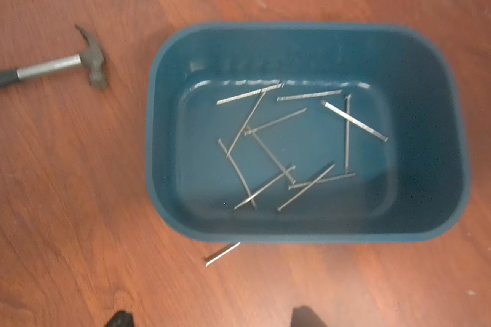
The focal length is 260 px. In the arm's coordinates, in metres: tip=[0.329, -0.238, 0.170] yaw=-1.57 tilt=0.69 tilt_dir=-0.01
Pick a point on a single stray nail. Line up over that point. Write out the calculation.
Single stray nail: pixel (223, 252)
Spot straight below the gripper: (215, 261)
Error right in the image ≈ 0.007 m
Error up in the image ≈ 0.007 m
Image right, in the arm's axes = (cos(yaw), sin(yaw)) = (cos(-1.57), sin(-1.57)) = (0.001, -1.000)
Image up, in the arm's axes = (-sin(yaw), cos(yaw)) = (1.000, 0.001)
Move = error right · image right + error up · image up = 0.007 · (0.001, -1.000) + 0.007 · (1.000, 0.001) = (0.007, -0.007) m
Target = tip + move = (0.329, -0.238) + (0.007, -0.007) = (0.336, -0.245) m
Distance to move = √(0.007² + (-0.007)²) = 0.010 m
Already lined up (within 0.02 m)? 0.010 < 0.02, so yes
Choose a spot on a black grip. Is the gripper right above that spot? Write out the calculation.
Black grip: pixel (14, 74)
Spot straight below the gripper: (215, 261)
Error right in the image ≈ -0.206 m
Error up in the image ≈ 0.174 m
Image right, in the arm's axes = (cos(yaw), sin(yaw)) = (cos(-1.57), sin(-1.57)) = (0.001, -1.000)
Image up, in the arm's axes = (-sin(yaw), cos(yaw)) = (1.000, 0.001)
Move = error right · image right + error up · image up = -0.206 · (0.001, -1.000) + 0.174 · (1.000, 0.001) = (0.174, 0.206) m
Target = tip + move = (0.329, -0.238) + (0.174, 0.206) = (0.503, -0.032) m
Distance to move = √(0.174² + 0.206²) = 0.270 m
Lined up (within 0.02 m)? 0.270 ≥ 0.02, so no
